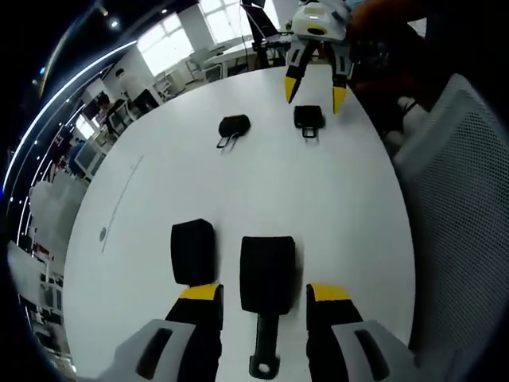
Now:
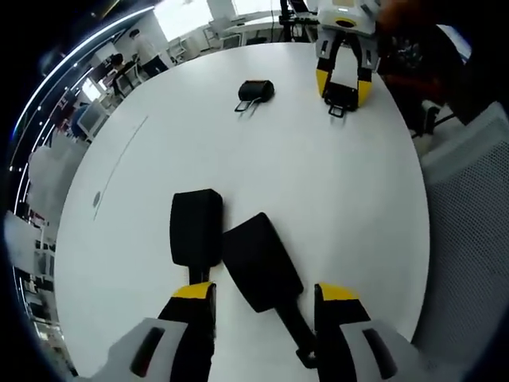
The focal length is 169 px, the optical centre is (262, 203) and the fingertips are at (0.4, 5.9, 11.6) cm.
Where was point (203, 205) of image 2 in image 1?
[197, 233]
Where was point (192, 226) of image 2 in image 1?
[189, 251]
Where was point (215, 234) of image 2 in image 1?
[209, 256]
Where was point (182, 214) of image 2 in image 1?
[180, 241]
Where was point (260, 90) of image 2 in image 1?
[237, 125]
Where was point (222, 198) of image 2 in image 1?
[212, 226]
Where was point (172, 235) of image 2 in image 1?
[173, 260]
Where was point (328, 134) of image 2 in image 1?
[304, 155]
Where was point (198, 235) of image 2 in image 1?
[194, 257]
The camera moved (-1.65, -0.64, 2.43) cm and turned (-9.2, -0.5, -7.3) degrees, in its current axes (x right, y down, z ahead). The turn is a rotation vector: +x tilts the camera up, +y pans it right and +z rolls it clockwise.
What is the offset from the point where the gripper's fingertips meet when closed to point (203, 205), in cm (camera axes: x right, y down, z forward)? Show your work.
In image 1: (197, 233)
Lens distortion: small
Corrected for the turn = (197, 233) rotated by (9.2, 0.5, 7.3) degrees = (198, 197)
Shift in y = 197 - 205 = -8 px, too small to triangulate
Depth by eye ~ 14.8 cm
Right of the camera ~ -5.4 cm
Down from the camera ~ 0.2 cm
Offset = (right, down, depth) - fingertips = (-5.4, 0.2, 14.8) - (0.4, 5.9, 11.6) = (-5.8, -5.7, 3.2) cm
Between the fingers? no
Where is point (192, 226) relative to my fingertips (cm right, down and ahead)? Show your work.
In image 1: (189, 251)
Lens distortion: too large to triangulate
Depth by eye ~ 14.4 cm
Right of the camera ~ -6.4 cm
Down from the camera ~ 2.1 cm
Offset = (right, down, depth) - fingertips = (-6.4, 2.1, 14.4) - (0.4, 5.9, 11.6) = (-6.8, -3.8, 2.8) cm
Between the fingers? no
